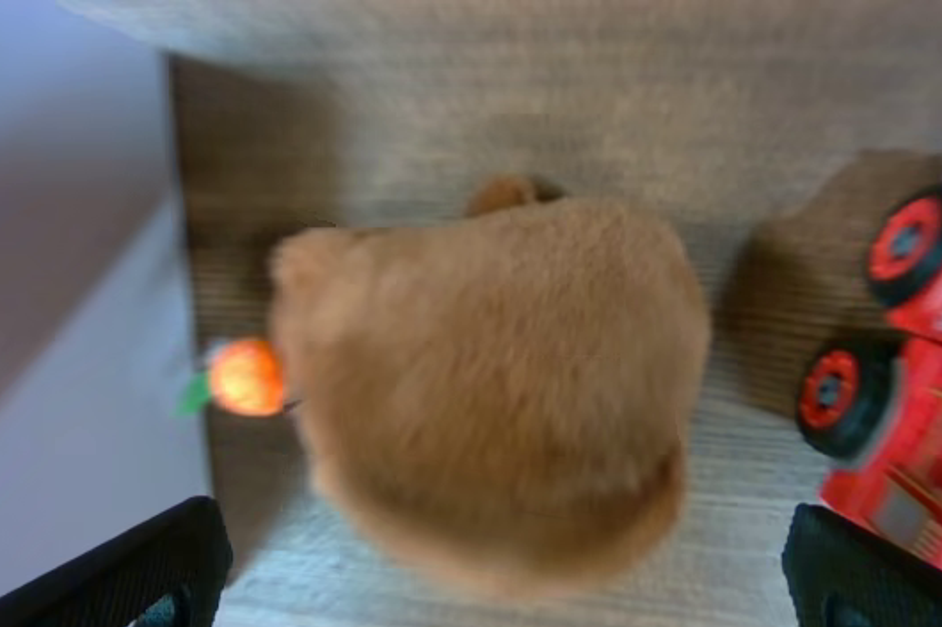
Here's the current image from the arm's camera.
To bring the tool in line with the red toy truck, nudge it right.
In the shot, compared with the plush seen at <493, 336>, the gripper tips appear lower.
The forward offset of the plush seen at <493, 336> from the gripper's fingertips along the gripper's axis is 1.9 centimeters.
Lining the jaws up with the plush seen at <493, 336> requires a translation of 0.2 centimeters left and 2.6 centimeters up.
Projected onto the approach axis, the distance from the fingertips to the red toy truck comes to 3.4 centimeters.
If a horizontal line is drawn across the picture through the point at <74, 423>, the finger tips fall below it.
